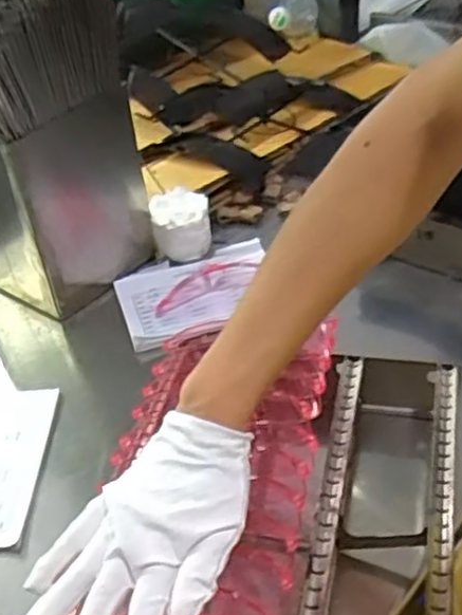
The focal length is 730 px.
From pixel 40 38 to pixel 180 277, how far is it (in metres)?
0.290

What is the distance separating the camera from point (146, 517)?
419 millimetres

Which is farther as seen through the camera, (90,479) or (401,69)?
(401,69)

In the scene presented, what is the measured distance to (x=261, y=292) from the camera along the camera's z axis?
0.441m

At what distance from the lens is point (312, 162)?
3.274 ft

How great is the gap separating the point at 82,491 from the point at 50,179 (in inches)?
12.14

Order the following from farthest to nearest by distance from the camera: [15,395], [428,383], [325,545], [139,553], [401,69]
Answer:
1. [401,69]
2. [15,395]
3. [428,383]
4. [325,545]
5. [139,553]

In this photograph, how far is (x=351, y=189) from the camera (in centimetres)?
42.5

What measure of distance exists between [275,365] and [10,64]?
36.2 centimetres

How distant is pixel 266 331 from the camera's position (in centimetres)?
43.6

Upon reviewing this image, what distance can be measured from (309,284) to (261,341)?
0.144 feet

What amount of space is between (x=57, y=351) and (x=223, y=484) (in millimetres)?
396

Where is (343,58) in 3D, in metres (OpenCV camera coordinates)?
(0.182, -0.401, 1.227)

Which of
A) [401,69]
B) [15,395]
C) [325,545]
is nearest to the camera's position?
[325,545]

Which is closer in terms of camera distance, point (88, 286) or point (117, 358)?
point (117, 358)

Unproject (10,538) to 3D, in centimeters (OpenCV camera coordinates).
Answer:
(-17.6, 18.3, 56.4)

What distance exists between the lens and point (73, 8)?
655 millimetres

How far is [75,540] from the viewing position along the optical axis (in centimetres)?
43.4

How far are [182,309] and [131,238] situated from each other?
0.426 ft

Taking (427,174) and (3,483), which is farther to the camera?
(3,483)

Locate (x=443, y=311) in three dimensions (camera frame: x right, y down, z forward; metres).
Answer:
(0.228, 0.005, 0.787)

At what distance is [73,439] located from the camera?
644 mm

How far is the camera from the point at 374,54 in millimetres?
1257
